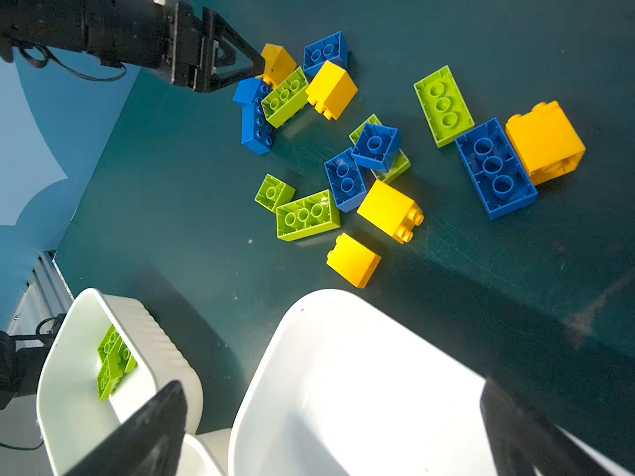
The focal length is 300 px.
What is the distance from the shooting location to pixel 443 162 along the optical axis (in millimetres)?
253

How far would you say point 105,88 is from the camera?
0.616 meters

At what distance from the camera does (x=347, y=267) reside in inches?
10.43

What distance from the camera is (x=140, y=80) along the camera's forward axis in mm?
617

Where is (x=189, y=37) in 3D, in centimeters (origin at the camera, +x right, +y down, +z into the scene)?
(-11.1, -16.3, 25.4)

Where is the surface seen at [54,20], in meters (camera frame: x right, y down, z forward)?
(-0.189, -0.147, 0.214)

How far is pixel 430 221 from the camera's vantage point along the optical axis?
249 millimetres

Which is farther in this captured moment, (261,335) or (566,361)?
(261,335)

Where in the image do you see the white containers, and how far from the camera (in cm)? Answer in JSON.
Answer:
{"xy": [341, 375], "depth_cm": 25.9}

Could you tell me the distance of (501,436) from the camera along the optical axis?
8.4cm

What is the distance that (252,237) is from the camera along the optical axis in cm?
35.5

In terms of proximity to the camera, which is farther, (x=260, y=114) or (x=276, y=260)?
(x=260, y=114)

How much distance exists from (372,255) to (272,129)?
212 millimetres

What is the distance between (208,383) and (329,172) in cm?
25.8

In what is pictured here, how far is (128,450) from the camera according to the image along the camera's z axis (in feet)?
0.238

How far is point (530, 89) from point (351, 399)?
276 mm

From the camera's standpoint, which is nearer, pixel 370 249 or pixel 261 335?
pixel 370 249

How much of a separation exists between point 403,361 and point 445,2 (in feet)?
1.052
